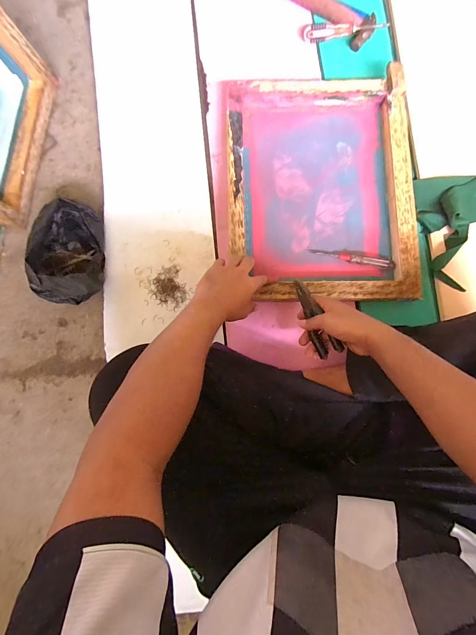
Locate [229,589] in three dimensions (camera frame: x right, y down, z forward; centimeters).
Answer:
(-0.7, 23.2, 25.7)

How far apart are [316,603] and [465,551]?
18.4 centimetres

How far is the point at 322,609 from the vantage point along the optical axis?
10.49 inches

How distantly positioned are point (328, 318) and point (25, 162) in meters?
0.692

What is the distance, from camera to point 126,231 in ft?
2.077

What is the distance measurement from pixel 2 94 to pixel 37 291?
0.387 metres

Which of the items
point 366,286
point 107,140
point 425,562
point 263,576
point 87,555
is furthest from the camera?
point 107,140

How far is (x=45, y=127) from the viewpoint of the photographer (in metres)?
0.652

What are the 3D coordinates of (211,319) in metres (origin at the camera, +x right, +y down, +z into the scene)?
(-0.037, 0.003, 0.427)

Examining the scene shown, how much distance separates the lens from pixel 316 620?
25.5cm

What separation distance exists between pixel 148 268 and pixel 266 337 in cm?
28.4

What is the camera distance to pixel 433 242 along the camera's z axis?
61.8 cm

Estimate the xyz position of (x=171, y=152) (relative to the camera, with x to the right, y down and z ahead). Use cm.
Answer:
(-14.5, -36.3, 65.9)

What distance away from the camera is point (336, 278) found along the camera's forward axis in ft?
2.074

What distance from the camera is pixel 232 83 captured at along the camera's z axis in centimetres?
62.0

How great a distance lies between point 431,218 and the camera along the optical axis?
2.006 ft

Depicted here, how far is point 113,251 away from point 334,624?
648 millimetres

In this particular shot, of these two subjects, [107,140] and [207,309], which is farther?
[107,140]

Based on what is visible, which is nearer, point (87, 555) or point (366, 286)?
point (87, 555)

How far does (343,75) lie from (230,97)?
0.830ft

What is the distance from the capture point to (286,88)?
0.625 m

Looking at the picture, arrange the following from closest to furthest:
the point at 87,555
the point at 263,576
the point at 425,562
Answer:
the point at 87,555, the point at 263,576, the point at 425,562

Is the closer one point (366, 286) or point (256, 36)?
point (366, 286)
